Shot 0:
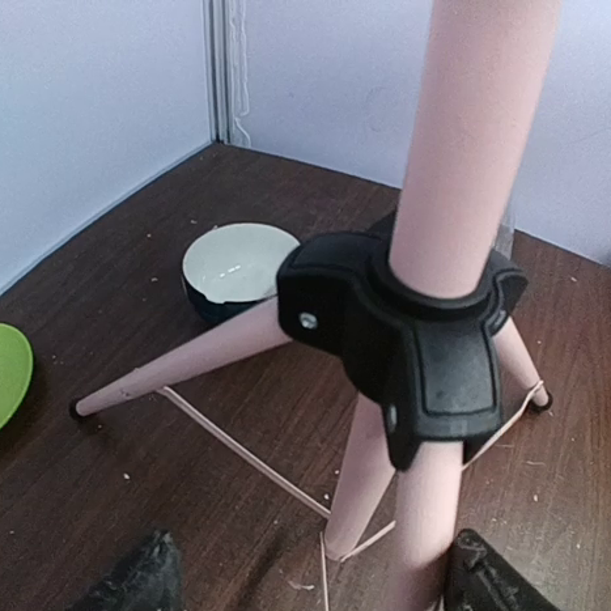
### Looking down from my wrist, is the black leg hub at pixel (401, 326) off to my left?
no

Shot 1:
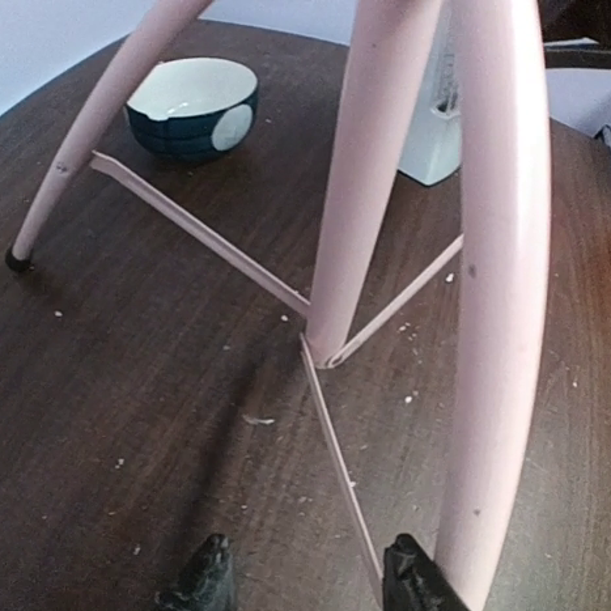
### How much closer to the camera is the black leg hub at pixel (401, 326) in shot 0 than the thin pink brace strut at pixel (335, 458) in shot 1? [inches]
5 inches

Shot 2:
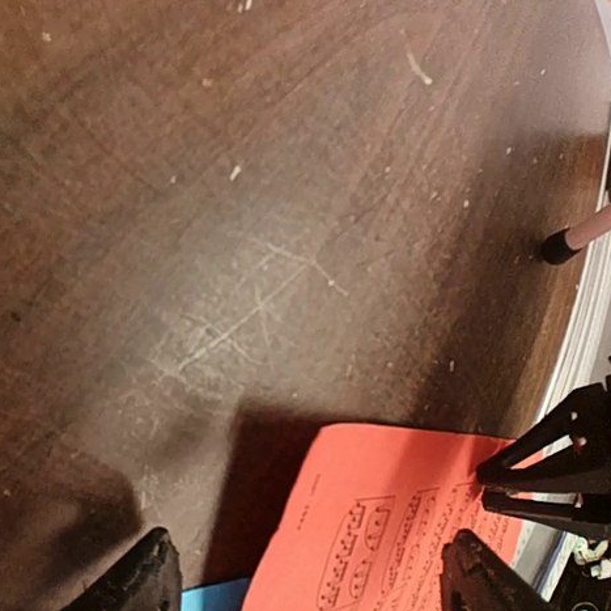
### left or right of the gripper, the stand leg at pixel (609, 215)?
right

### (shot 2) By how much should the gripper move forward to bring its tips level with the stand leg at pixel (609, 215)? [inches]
6 inches

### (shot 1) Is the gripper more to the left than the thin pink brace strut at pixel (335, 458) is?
yes

